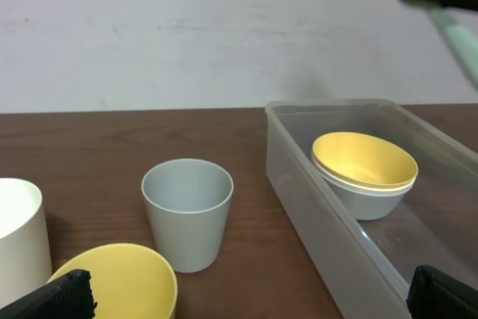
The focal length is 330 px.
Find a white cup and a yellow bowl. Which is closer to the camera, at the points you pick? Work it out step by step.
White cup: at (9, 265), depth ≈ 23.2 cm
Yellow bowl: at (361, 157), depth ≈ 42.0 cm
Depths: 23.2 < 42.0
Closer to the camera: white cup
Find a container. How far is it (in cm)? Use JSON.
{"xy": [472, 224], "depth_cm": 33.3}
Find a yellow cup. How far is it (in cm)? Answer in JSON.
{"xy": [134, 287], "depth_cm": 23.3}
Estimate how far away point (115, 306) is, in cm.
23.7
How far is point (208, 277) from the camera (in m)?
0.305
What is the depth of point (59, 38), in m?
0.496
